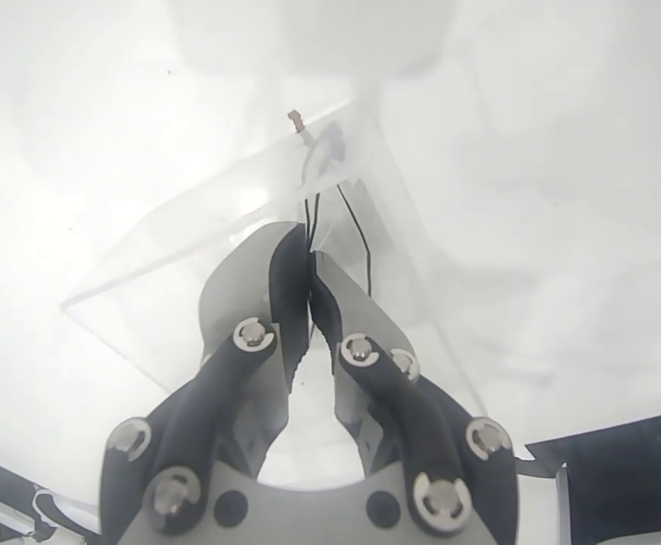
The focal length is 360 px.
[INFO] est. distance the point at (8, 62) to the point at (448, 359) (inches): 7.4
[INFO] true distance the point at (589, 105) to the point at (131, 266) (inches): 6.3
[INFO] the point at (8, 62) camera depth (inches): 3.6
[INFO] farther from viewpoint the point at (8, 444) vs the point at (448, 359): point at (8, 444)
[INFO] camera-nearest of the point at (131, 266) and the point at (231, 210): point at (231, 210)
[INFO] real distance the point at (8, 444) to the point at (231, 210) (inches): 14.4
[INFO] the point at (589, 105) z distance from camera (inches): 3.5
